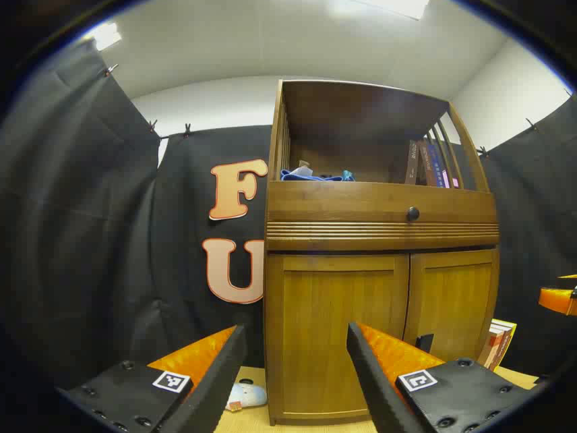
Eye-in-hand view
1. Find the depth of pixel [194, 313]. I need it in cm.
88.1
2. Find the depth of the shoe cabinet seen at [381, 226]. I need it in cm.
39.4
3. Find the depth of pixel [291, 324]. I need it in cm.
36.9
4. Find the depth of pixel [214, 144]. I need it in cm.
111.6
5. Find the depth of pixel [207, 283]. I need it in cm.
89.9
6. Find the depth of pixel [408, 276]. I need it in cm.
37.2
